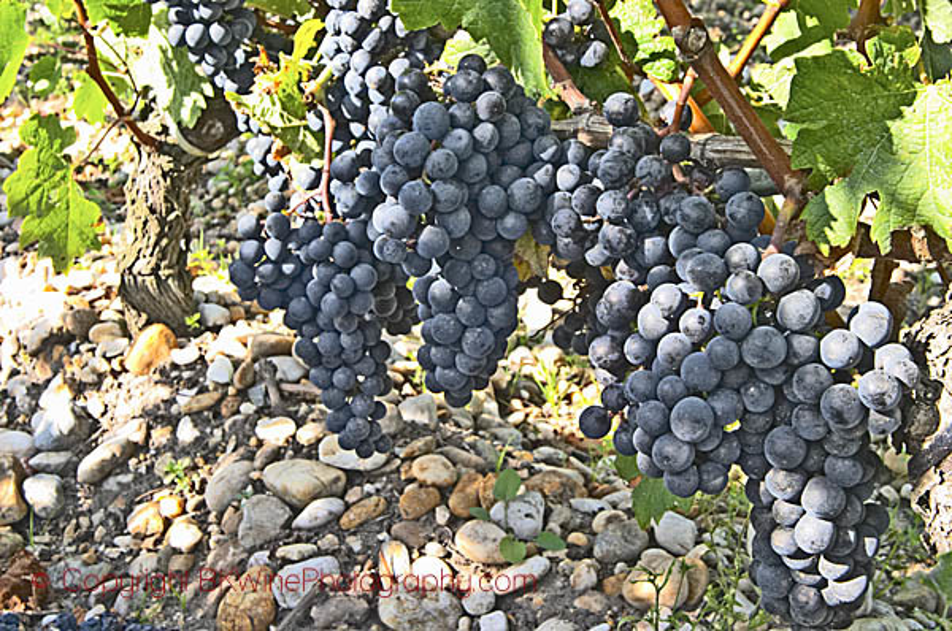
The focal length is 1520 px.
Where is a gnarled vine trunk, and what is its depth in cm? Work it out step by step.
Location: (167, 221)
Endpoints: (135, 332), (211, 100)
Apparent size = sqrt((211 - 135)^2 + (332 - 100)^2) = 244 px
Real size ≈ 19.7 cm
Distance from the camera = focal length * real size / apparent size = 1520 * 19.7 / 244 = 122.7 cm
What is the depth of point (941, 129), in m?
0.778
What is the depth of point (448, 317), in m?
0.840
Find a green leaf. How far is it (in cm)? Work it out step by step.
Location: (840, 111)
Endpoints: (806, 167), (862, 57)
Apparent size = sqrt((862 - 806)^2 + (167 - 57)^2) = 123 px
Real size ≈ 6.3 cm
Distance from the camera = focal length * real size / apparent size = 1520 * 6.3 / 123 = 77.9 cm
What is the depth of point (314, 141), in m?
0.920
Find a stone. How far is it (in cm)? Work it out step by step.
Location: (303, 481)
Endpoints: (262, 478), (345, 482)
Apparent size = sqrt((345 - 262)^2 + (482 - 478)^2) = 83 px
Real size ≈ 6.1 cm
Distance from the camera = focal length * real size / apparent size = 1520 * 6.1 / 83 = 111.7 cm
